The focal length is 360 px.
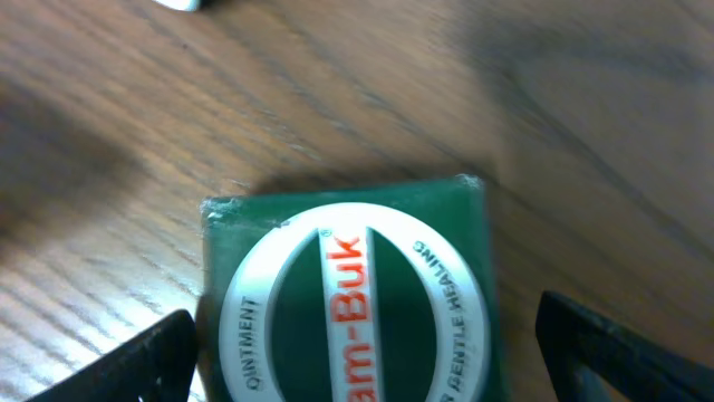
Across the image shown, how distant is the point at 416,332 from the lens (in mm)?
81

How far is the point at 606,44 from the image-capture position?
112 millimetres

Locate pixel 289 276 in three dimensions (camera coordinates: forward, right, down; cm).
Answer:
(8.1, -1.4, 1.7)

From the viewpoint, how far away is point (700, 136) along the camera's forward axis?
0.111m

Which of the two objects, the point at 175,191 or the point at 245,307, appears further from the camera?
the point at 175,191

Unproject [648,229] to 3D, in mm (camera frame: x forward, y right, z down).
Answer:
(108, 89, 9)

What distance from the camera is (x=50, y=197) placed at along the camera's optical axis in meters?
0.101

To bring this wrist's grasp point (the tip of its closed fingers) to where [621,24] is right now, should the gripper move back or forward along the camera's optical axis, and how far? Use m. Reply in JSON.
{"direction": "forward", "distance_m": 0.018}

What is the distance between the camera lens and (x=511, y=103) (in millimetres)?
109

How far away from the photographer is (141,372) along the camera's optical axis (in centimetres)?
6.8

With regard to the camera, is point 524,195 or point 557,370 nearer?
point 557,370

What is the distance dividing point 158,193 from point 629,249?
13.9 centimetres

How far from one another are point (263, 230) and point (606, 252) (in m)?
0.099

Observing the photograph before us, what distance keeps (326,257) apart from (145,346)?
0.041m

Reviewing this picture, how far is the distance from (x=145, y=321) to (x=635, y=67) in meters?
0.165

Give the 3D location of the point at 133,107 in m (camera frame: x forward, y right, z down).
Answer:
(0.104, -0.064, -0.027)

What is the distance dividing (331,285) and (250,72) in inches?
2.65

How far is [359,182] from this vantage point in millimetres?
106

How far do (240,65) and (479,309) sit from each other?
0.305ft

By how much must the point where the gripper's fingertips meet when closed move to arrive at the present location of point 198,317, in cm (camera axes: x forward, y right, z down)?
(0.5, -4.3, -0.2)

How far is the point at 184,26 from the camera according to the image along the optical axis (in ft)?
0.350

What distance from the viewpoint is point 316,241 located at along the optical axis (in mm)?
81

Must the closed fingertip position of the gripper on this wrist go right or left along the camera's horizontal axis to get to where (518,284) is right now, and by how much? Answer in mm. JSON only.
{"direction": "right", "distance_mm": 48}

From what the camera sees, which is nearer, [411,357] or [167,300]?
[411,357]

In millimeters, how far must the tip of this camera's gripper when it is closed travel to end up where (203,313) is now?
42
